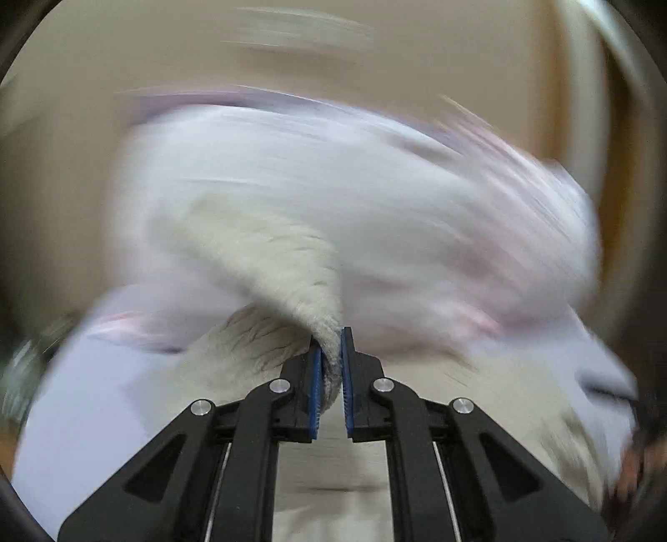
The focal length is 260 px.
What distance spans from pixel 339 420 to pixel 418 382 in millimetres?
112

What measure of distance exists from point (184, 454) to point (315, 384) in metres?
0.047

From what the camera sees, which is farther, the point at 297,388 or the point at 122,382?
the point at 122,382

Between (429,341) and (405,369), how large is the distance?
5.5cm

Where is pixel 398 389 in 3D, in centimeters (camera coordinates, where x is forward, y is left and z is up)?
(6.9, -2.2, -3.4)

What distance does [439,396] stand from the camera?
0.837ft

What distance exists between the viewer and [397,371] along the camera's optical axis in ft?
0.947

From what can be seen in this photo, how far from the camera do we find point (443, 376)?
0.933ft

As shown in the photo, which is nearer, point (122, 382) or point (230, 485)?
point (230, 485)

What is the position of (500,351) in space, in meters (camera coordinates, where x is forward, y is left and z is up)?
(0.328, -0.279, -0.122)

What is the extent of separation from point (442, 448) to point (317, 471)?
6.61 inches

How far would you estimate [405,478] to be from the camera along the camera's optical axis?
40mm

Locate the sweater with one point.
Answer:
(267, 257)

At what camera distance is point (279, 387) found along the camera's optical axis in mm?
72

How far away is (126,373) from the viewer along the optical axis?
8.07 inches

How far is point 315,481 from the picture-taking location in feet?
0.537

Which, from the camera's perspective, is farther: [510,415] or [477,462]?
[510,415]

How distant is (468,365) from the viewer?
30.2cm
